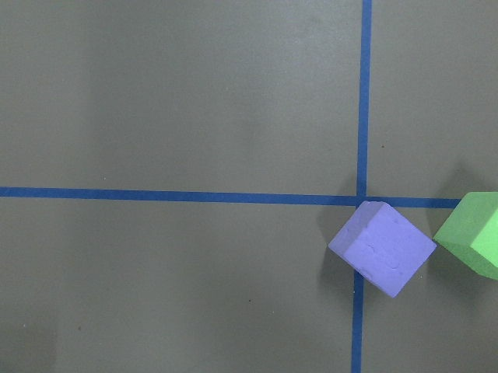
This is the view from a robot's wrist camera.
### If the gripper were lined up over the purple cube near [377, 241] but meant to reach the green cube near [469, 232], which way should it shift in the image, right or left?
Right.

### In the camera image, is it false that the green cube near [469, 232] isn't on the purple cube near [377, 241]'s right?
Yes.

